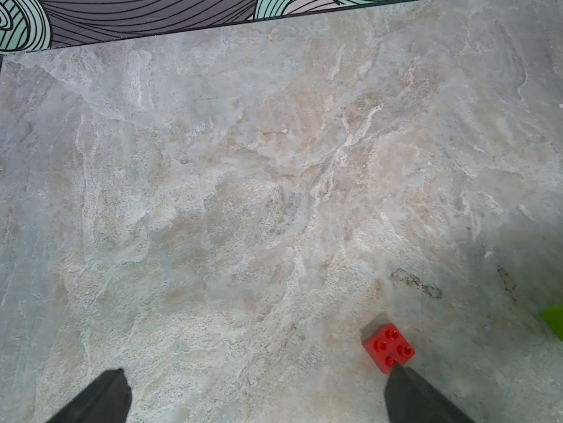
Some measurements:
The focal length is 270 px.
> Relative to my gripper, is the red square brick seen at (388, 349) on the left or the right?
right
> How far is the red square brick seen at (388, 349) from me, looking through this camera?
26.2 cm
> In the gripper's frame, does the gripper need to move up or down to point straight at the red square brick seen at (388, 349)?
down
